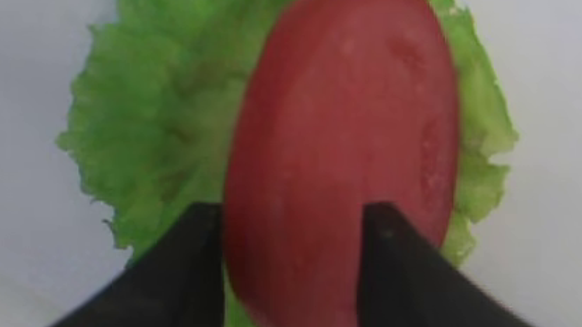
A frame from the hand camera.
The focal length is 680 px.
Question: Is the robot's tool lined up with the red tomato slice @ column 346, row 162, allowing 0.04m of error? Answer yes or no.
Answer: Yes.

